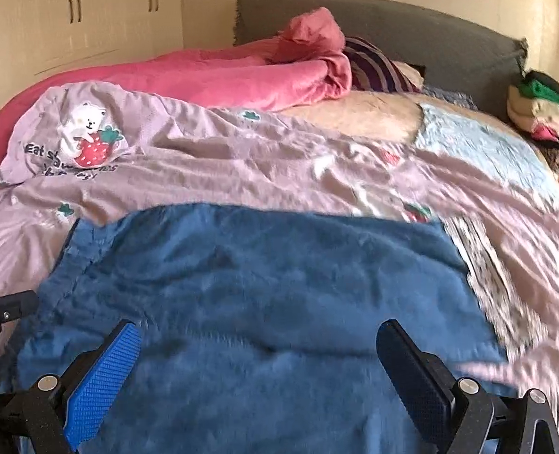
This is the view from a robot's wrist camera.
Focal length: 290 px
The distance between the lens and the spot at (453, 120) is 97.0 centimetres.
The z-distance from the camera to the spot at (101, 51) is 170.7 centimetres.
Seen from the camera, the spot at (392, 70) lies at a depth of 128.9 centimetres.
